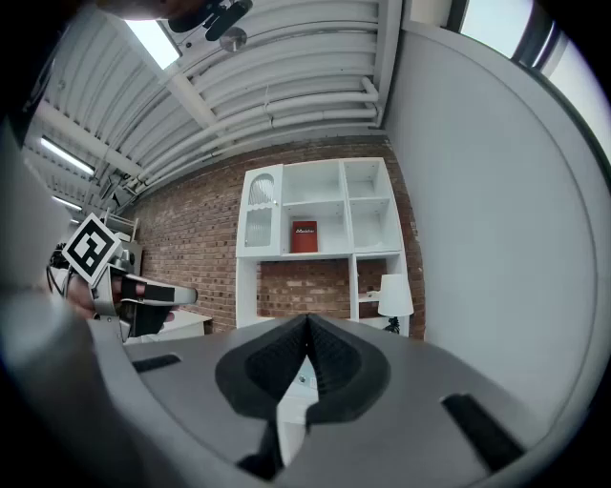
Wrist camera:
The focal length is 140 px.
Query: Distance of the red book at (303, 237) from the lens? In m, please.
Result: 1.003 m
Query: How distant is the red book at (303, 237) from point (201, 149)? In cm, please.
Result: 166.5 cm
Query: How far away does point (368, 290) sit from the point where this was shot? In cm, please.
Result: 99.3 cm
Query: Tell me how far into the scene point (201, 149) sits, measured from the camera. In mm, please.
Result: 1296 mm
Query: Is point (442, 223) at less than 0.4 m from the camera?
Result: no
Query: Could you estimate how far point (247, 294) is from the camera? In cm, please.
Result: 92.7 cm
